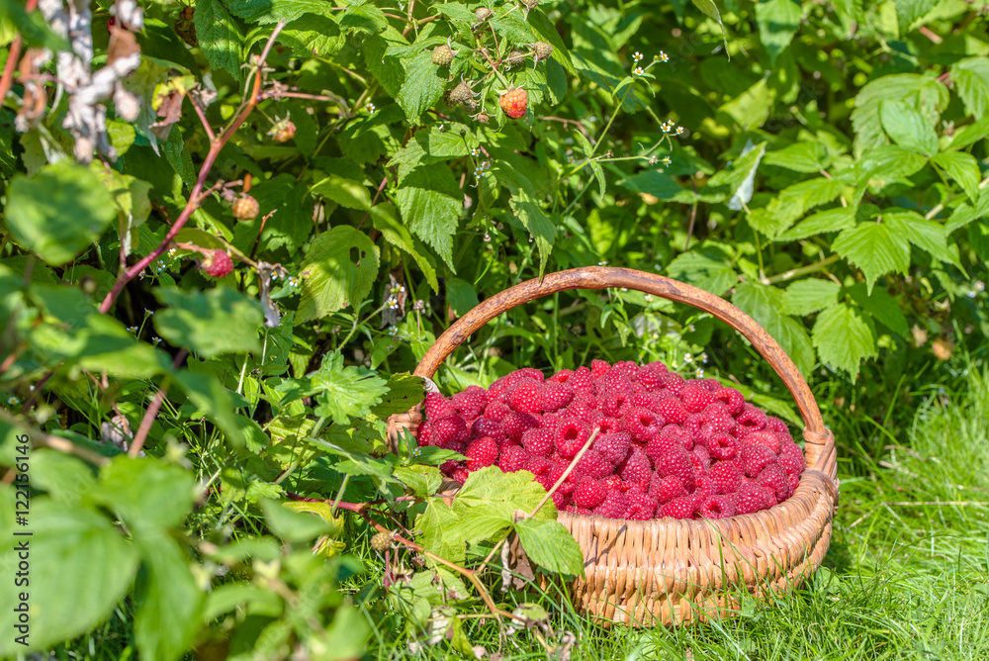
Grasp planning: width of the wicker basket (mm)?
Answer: 298
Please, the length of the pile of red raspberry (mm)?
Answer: 316
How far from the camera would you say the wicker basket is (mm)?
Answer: 806
